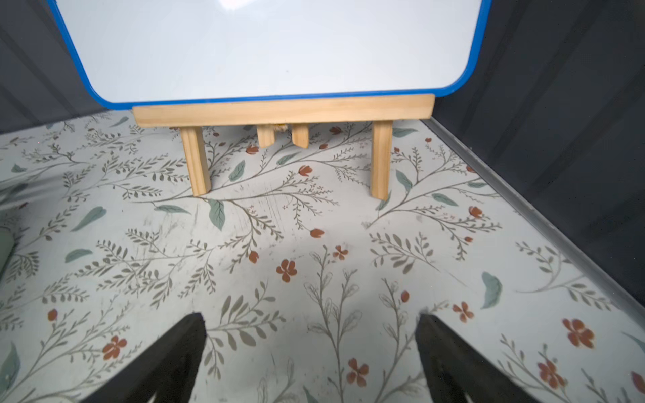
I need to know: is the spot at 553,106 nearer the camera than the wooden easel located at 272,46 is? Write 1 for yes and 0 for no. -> 0
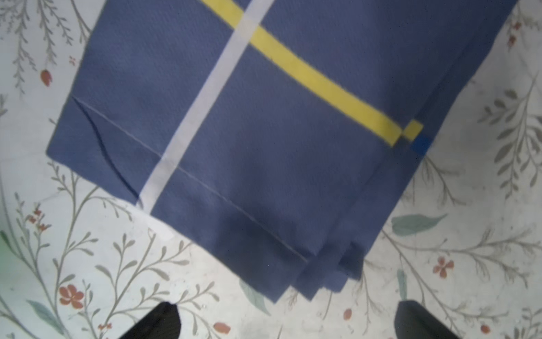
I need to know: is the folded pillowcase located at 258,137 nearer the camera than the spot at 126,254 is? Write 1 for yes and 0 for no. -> 1
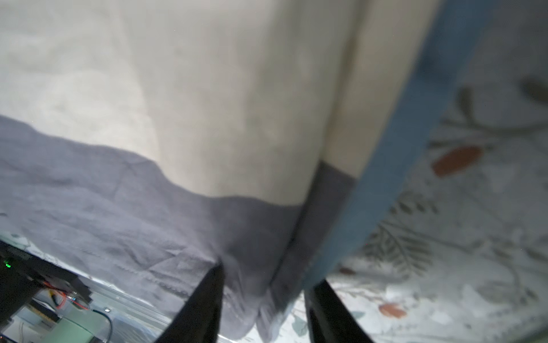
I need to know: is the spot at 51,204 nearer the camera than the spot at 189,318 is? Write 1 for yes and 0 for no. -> 0
